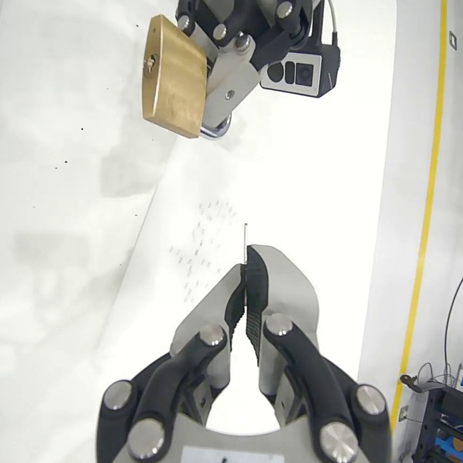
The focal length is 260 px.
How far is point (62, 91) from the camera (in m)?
0.264
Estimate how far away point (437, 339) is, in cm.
217.8
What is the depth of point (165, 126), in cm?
12.4
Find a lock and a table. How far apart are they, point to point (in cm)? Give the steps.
Lock: at (173, 78), depth ≈ 11.2 cm
Table: at (316, 205), depth ≈ 42.9 cm
Difference across the image ≈ 16.3 cm
Depth difference = 42.9 - 11.2 = 31.7 cm
Straight-line distance = √(difference across the image² + depth difference²) = √(16.3² + 31.7²) = 35.6 cm
